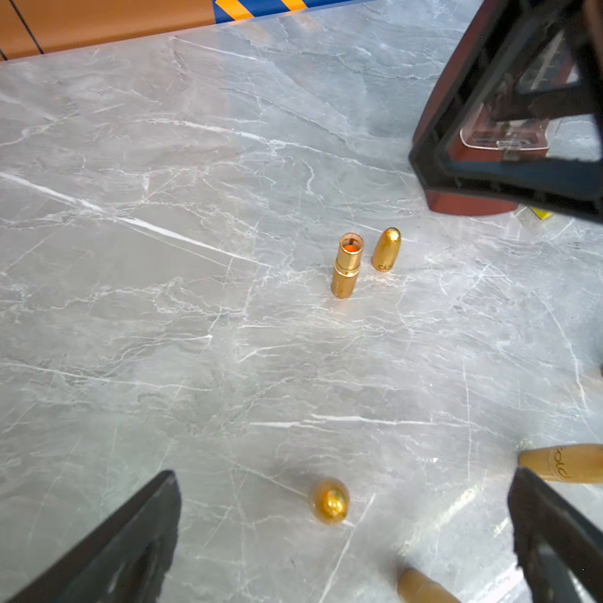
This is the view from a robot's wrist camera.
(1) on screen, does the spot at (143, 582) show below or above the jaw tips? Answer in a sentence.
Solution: The spot at (143, 582) appears below the jaw tips in the photo.
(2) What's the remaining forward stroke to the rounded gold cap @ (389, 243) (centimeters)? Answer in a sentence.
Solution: Measured along the approach axis, the fingertips are short of the rounded gold cap @ (389, 243) by 18.8 centimeters.
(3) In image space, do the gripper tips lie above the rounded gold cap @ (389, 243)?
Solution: No.
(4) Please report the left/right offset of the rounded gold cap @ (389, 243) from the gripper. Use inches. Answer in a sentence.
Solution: Taken left-right from the claw, the rounded gold cap @ (389, 243) is located 1.3 inches right.
